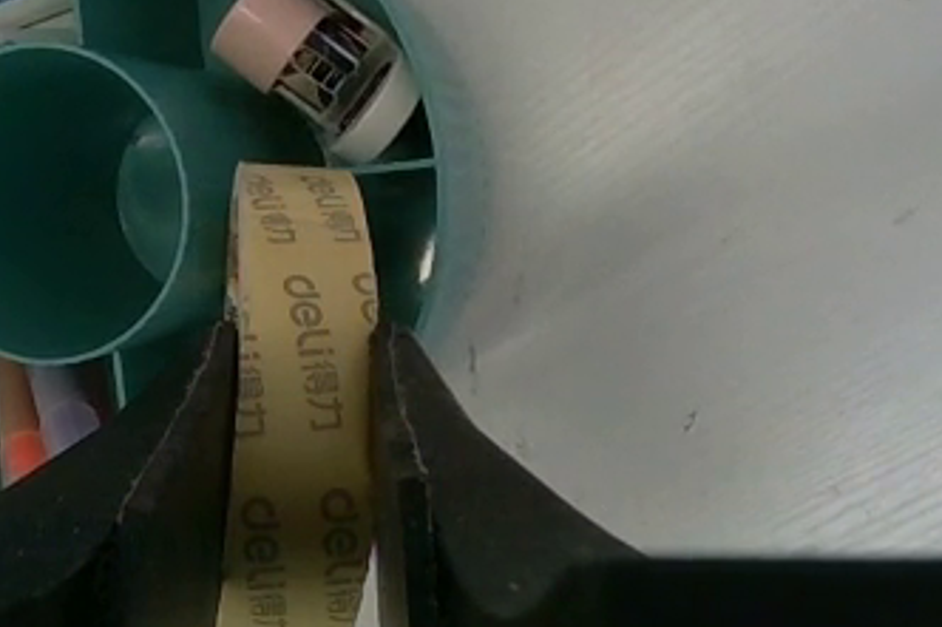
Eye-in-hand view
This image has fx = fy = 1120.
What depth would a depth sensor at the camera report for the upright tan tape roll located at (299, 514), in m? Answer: 0.134 m
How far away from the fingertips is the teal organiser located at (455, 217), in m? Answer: 0.089 m
